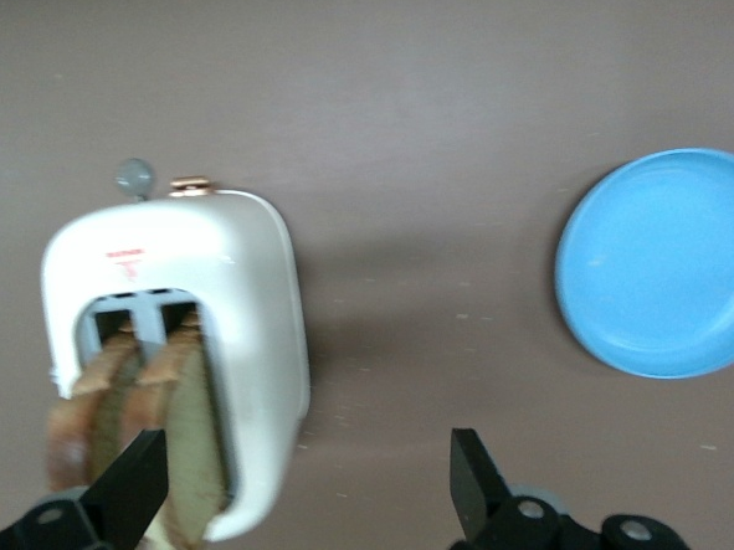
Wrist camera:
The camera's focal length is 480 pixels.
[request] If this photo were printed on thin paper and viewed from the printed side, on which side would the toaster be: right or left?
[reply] Left
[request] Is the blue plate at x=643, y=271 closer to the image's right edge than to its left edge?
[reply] Yes
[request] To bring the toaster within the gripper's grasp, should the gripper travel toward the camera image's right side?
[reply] No
